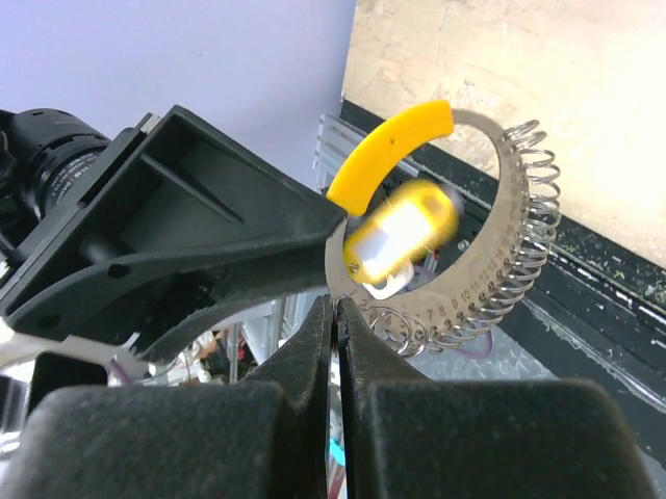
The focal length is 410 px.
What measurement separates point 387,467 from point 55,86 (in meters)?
0.642

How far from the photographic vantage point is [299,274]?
6.83 inches

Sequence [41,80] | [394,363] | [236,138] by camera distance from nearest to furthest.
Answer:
[394,363] < [41,80] < [236,138]

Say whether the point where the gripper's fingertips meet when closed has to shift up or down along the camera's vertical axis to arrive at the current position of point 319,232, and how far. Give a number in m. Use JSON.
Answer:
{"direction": "up", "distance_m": 0.023}

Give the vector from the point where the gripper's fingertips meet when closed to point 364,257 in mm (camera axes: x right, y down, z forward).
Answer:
(11, -15, 16)

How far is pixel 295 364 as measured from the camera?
0.262ft

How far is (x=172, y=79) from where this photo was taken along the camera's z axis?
57.0 centimetres

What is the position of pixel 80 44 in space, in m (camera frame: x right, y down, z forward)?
(-0.320, -0.261, 0.498)

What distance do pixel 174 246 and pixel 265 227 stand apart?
0.037 m

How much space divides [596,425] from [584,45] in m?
0.422

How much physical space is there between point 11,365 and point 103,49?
1.618 ft

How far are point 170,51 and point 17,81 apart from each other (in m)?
0.184

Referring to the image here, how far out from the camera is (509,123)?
425 mm

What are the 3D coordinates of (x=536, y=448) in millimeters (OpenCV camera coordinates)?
(15, 15, 31)

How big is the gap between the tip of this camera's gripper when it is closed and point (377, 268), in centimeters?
2.4

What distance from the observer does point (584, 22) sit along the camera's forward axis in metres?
0.349

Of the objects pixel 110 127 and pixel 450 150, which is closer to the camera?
pixel 450 150

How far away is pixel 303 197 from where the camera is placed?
143 mm

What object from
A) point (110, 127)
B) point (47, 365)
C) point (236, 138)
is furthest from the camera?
point (236, 138)

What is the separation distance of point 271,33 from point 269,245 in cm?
56.9

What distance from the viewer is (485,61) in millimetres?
438

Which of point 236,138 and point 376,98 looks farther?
point 236,138

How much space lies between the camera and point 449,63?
0.480 metres

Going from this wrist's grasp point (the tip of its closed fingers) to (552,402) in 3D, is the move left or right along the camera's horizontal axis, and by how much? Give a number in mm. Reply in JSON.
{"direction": "right", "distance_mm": 18}

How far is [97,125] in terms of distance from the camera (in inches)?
21.90

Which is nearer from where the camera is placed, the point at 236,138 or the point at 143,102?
the point at 143,102

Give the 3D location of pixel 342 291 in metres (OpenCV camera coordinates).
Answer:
(0.001, 0.015, 0.165)
